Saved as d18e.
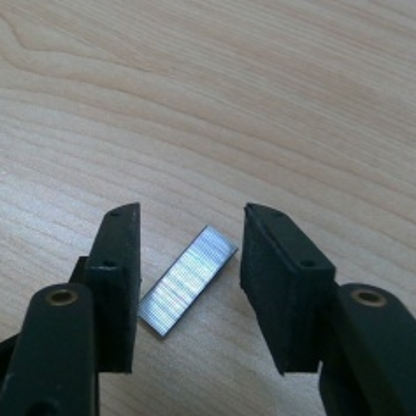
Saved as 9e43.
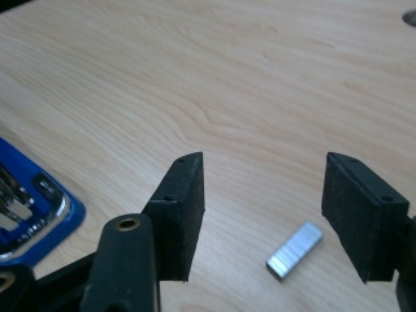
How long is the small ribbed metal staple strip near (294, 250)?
3.6 cm
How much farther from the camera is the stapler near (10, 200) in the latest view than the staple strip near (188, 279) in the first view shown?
5.4 cm
